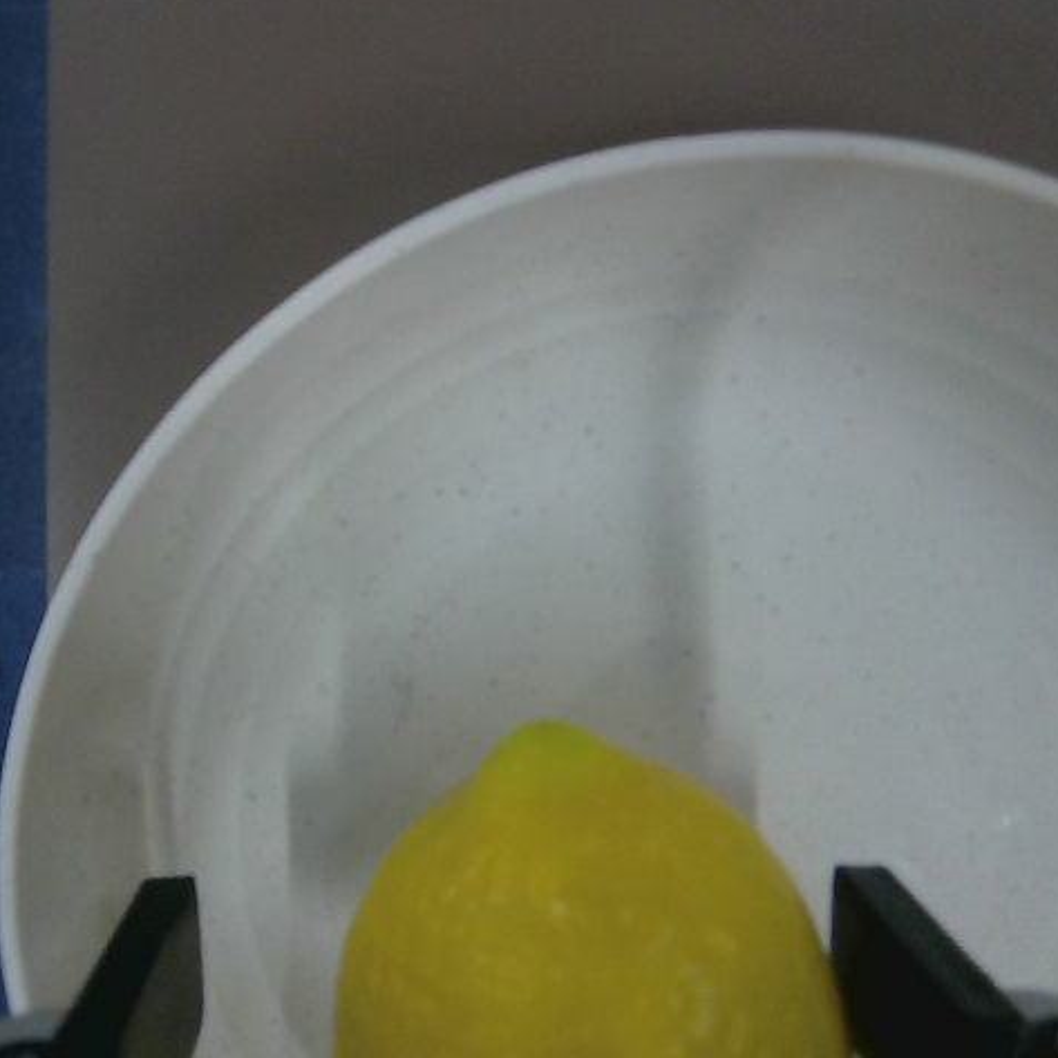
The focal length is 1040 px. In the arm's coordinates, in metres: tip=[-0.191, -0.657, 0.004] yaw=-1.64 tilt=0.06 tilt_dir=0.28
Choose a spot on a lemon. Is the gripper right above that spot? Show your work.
Lemon: pixel (596, 911)
Where the gripper would land: (508, 893)
Offset right in the picture ≈ 0.007 m
Offset up in the picture ≈ 0.018 m
Picture right, in the arm's axes = (cos(yaw), sin(yaw)) = (cos(-1.64), sin(-1.64)) = (-0.069, -0.998)
Picture up, in the arm's axes = (-sin(yaw), cos(yaw)) = (0.998, -0.069)
Move = offset right · picture right + offset up · picture up = 0.007 · (-0.069, -0.998) + 0.018 · (0.998, -0.069) = (0.017, -0.008) m
Goal = tip + move = (-0.191, -0.657) + (0.017, -0.008) = (-0.174, -0.665) m
Length of the move = √(0.017² + (-0.008)²) = 0.019 m
Lined up (within 0.02 m)? 0.019 < 0.02, so yes
